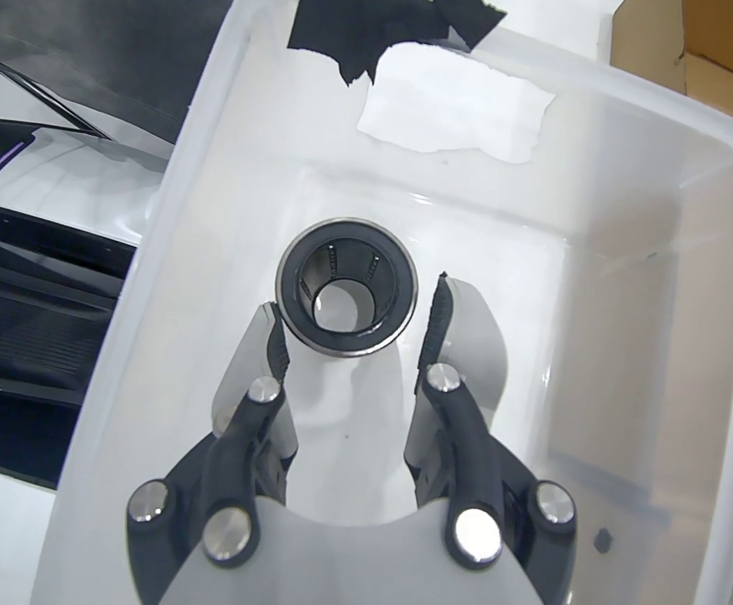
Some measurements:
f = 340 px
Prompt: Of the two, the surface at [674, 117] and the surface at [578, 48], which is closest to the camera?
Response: the surface at [674, 117]

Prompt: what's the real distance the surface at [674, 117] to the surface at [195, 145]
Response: 0.161 meters

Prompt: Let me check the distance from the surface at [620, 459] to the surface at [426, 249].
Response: 0.138 meters

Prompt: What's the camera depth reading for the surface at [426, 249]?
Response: 0.198 meters

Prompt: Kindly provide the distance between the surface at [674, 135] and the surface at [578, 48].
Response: 0.167 meters

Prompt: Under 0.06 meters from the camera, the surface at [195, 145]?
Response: no

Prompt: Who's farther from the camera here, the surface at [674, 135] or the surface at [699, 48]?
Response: the surface at [699, 48]

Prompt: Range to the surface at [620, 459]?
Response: 0.133 meters

